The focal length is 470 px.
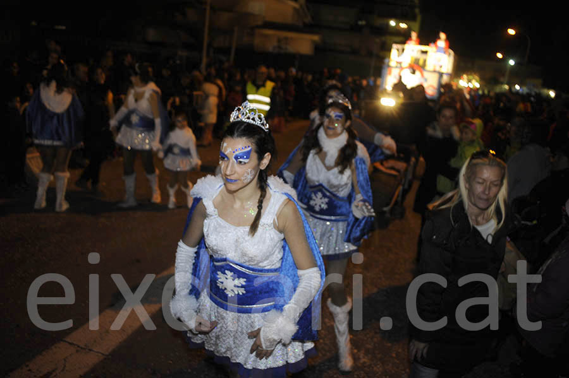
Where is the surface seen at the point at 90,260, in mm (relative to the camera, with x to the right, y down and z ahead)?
(-2154, 799, 5223)

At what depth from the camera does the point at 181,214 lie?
7094 millimetres

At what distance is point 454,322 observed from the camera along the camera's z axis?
2.65 meters

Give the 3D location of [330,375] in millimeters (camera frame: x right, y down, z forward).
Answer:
(380, 1525, 3854)

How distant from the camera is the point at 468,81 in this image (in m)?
25.5

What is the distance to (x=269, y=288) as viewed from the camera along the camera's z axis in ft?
8.64

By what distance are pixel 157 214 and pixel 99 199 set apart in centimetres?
113

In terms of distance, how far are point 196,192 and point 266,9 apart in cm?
2541

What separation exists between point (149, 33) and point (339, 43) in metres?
36.4

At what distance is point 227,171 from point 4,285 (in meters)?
3.26

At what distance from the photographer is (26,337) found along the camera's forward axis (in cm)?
383

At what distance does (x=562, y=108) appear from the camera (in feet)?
40.8

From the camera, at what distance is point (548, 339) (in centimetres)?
258

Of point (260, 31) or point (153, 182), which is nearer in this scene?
point (153, 182)

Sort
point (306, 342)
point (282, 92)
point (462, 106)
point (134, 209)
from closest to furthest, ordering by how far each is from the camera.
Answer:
point (306, 342)
point (134, 209)
point (462, 106)
point (282, 92)

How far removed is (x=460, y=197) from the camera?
9.36ft

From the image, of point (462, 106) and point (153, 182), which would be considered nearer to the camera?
point (153, 182)

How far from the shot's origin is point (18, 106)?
22.7 feet

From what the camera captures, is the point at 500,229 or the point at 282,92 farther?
the point at 282,92

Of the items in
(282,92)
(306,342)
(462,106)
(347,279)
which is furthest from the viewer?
(282,92)

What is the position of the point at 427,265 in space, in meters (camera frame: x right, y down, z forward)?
(0.83, 0.44, 2.74)

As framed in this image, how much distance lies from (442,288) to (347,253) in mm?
1279

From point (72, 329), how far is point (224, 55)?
2310cm
